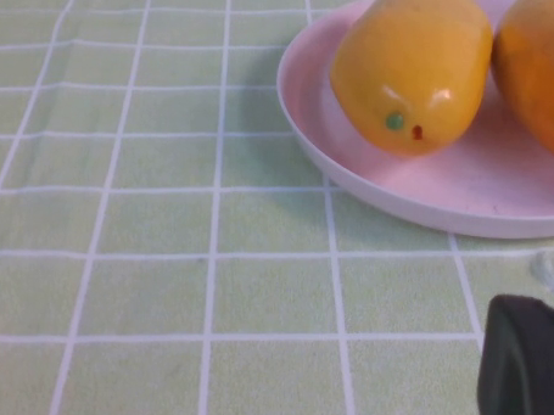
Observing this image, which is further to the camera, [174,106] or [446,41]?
[174,106]

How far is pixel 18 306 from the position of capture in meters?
0.276

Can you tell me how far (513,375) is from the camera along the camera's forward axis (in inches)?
3.42

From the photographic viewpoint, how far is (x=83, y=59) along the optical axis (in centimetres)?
40.3

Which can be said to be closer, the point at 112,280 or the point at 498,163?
the point at 112,280

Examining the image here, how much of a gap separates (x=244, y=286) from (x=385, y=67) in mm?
104

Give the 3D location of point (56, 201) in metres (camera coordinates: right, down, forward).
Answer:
(-0.096, -0.003, 0.318)

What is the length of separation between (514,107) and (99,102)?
0.201 m

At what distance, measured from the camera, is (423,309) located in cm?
27.4

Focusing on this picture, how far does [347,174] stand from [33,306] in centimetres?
13.3

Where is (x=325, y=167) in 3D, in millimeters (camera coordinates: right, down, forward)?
(21, -17, 313)

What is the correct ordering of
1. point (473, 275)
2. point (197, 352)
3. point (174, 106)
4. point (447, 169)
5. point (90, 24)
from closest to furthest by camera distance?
point (197, 352), point (473, 275), point (447, 169), point (174, 106), point (90, 24)

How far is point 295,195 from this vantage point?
1.051ft

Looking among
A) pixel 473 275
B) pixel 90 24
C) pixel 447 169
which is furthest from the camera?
pixel 90 24

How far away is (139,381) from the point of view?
0.252 meters

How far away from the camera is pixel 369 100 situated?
29.5 centimetres

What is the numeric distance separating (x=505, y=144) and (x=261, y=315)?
14.9cm

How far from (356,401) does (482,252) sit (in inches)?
3.43

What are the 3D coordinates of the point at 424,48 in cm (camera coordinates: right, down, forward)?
(5.9, -6.5, 29.8)

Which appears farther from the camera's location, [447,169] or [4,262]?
[447,169]

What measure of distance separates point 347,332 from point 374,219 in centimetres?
6.1

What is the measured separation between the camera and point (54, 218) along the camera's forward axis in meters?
0.311

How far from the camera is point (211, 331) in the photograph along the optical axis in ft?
0.876
